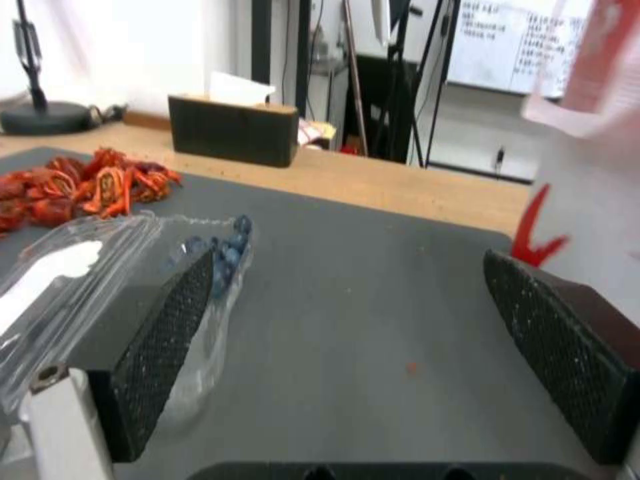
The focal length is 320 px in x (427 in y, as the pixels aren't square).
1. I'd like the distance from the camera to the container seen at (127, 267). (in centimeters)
about 27.2 centimeters
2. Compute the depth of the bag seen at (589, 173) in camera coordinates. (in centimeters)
about 24.5 centimeters
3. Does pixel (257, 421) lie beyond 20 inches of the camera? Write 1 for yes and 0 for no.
0
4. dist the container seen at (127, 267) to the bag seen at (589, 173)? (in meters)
about 0.374 meters
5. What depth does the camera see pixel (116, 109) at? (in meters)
about 0.721 meters
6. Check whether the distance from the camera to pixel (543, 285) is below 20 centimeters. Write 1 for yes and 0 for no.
1
